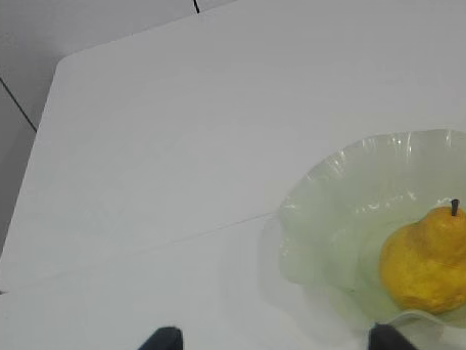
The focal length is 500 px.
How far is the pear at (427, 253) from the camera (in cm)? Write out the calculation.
True span ≈ 7.0 cm
Opposite edges: (410, 224), (458, 308)
Span in the image = √((458 − 410)² + (308 − 224)²) = 97 px
Depth = focal length × true span ÷ span in the image = 500 × 7.0 ÷ 97 = 36.1 cm
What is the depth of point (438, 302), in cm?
35.8
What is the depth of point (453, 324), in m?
0.35
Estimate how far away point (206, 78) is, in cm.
76.3
